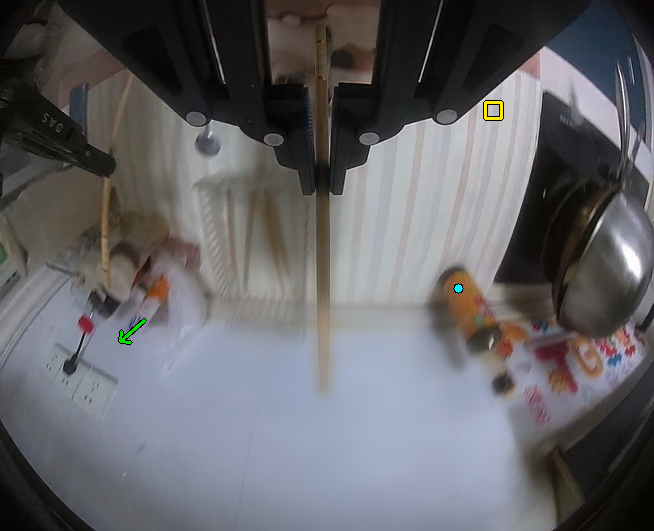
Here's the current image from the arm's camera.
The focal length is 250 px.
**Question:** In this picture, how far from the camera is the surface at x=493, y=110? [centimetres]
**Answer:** 26.8 cm

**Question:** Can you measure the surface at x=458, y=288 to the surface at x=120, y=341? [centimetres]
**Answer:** 64.4 cm

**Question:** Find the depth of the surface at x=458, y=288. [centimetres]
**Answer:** 37.6 cm

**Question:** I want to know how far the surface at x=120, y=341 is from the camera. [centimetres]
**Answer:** 34.9 cm

